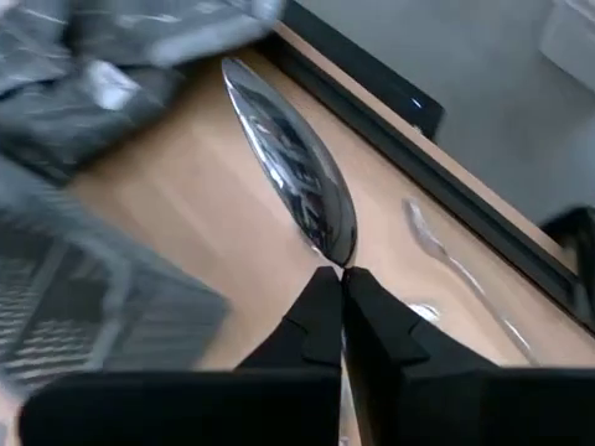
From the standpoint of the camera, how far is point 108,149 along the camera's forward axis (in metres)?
0.400

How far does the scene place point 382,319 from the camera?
0.074m

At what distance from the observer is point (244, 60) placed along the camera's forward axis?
400mm

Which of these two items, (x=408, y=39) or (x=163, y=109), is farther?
(x=408, y=39)

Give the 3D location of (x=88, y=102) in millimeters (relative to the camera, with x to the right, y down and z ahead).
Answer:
(-194, -113, 372)

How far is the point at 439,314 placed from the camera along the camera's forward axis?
30.4 centimetres

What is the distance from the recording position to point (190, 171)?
0.378 meters

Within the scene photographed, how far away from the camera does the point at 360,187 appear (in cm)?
34.2

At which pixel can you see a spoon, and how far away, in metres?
[289,186], 0.118 metres

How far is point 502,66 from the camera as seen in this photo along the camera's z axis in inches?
49.75

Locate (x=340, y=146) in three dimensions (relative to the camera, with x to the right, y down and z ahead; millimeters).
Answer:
(38, -68, 357)

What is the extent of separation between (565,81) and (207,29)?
51.03 inches

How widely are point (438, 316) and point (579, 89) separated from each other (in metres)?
1.261

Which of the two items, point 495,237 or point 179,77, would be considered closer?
point 495,237

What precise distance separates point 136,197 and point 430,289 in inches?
10.86

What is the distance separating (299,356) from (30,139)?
1.308 ft

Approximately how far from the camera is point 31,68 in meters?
0.391

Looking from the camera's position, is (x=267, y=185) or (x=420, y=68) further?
(x=420, y=68)
